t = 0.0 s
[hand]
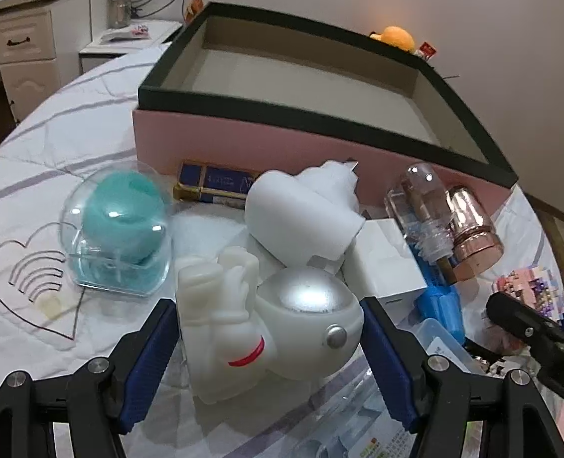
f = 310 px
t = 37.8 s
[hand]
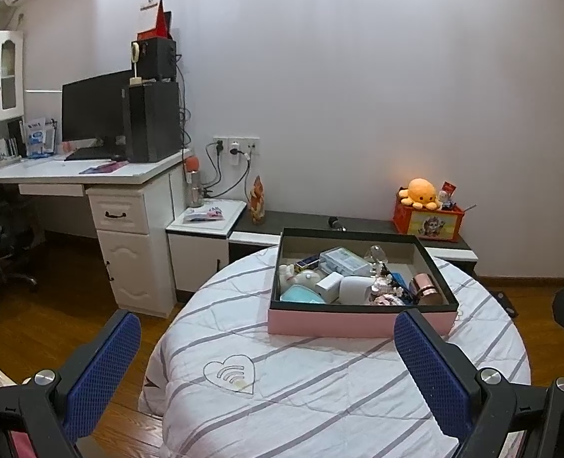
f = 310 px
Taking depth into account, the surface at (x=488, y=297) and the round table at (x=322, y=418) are 0.406 meters apart.
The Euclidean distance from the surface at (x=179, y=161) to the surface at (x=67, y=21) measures 1.371 meters.
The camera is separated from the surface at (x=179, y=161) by 1.420 meters.
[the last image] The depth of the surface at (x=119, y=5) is 1.249 meters.
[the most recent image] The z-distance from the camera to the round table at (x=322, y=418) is 0.290 meters.
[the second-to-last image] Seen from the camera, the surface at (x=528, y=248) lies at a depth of 0.236 meters.
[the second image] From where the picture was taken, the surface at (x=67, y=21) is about 1.285 meters away.
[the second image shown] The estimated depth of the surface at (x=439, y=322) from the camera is 0.396 meters.
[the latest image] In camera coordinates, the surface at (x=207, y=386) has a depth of 0.323 meters.
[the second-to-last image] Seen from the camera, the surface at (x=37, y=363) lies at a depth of 0.095 meters.
